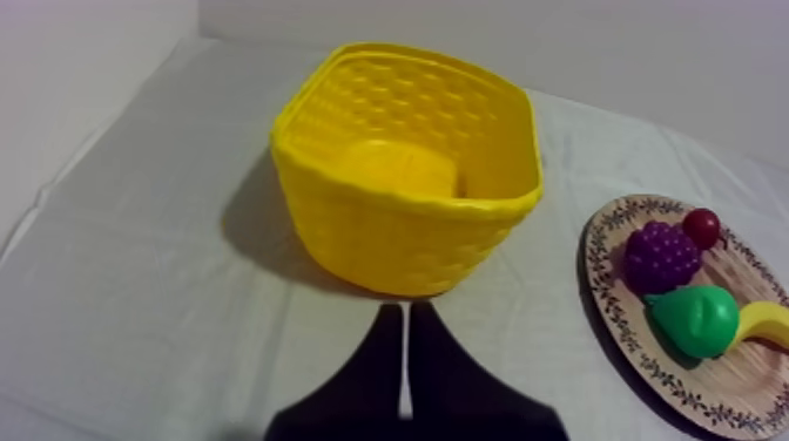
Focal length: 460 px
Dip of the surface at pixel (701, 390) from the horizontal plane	10 degrees
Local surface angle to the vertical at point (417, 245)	8 degrees
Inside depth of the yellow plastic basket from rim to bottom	11.3 cm
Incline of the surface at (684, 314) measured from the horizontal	75 degrees
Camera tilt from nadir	47 degrees
